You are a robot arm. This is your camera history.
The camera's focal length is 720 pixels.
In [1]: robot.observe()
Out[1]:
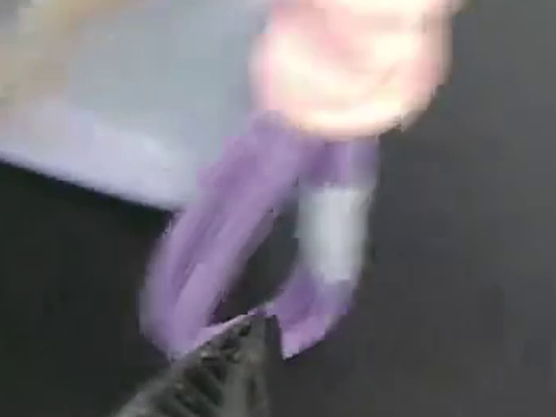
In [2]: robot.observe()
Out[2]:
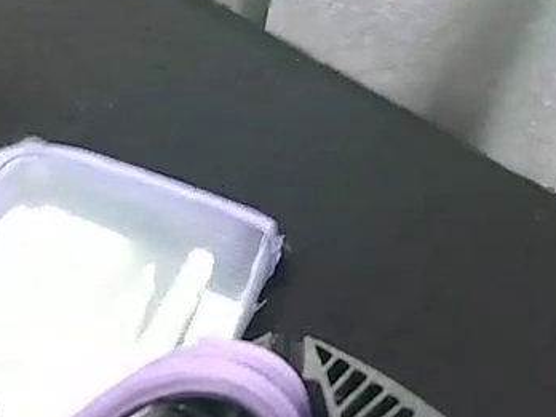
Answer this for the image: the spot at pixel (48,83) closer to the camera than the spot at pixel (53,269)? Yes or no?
No
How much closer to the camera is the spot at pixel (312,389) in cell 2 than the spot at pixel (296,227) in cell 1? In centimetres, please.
10.1
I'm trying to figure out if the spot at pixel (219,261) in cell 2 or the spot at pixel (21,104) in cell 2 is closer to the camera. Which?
spot at pixel (219,261) in cell 2
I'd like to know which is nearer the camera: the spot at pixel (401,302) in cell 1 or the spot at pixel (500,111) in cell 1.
spot at pixel (401,302) in cell 1
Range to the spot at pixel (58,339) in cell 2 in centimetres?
27.6
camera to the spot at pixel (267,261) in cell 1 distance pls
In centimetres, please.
21.2
